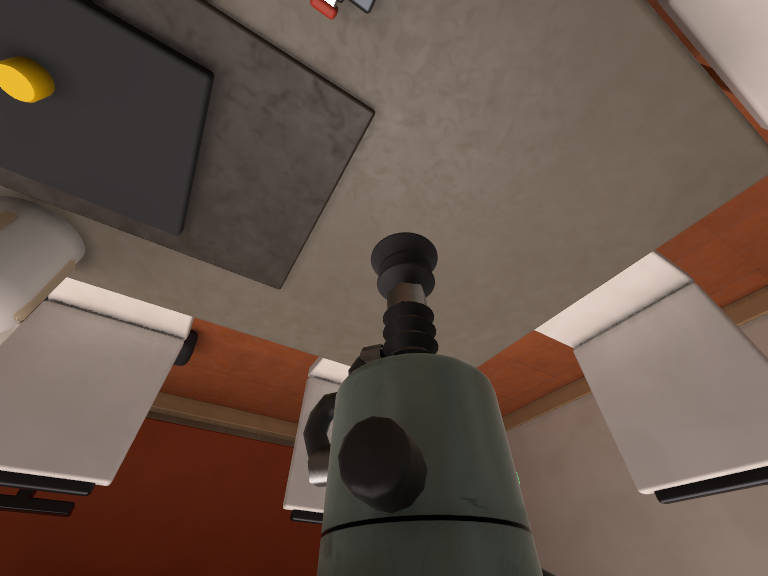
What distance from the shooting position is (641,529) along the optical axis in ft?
6.560

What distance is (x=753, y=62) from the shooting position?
74.7cm

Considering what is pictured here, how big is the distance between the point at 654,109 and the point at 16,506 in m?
3.050

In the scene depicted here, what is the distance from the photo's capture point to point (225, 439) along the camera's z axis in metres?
2.929

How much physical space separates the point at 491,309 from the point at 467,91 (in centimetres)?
58.5

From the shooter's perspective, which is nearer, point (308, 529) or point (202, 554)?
point (202, 554)

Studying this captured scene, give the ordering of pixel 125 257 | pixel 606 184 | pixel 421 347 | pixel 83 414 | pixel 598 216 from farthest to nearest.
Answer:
pixel 83 414, pixel 125 257, pixel 598 216, pixel 606 184, pixel 421 347

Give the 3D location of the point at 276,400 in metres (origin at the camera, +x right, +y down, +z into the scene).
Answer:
(-0.968, 1.013, 2.987)

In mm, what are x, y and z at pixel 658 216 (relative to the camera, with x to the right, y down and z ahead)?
(607, -158, 734)

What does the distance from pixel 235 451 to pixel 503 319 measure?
2872 mm

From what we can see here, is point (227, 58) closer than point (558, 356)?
Yes

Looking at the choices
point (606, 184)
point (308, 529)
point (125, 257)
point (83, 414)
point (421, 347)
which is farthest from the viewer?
point (308, 529)

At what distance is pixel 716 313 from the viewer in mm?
1122

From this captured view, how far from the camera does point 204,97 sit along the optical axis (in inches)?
21.04

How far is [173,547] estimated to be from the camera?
7.726 ft

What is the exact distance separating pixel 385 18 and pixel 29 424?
1.548 metres

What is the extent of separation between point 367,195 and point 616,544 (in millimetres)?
2712

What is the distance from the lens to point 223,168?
64.8cm

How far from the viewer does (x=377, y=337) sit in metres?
1.060

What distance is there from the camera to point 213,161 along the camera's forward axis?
0.638 m

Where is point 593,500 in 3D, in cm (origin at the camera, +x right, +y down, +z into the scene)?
(143.6, 145.7, 227.4)

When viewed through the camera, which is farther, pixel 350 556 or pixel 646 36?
pixel 646 36

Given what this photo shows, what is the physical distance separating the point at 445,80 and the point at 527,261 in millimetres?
470
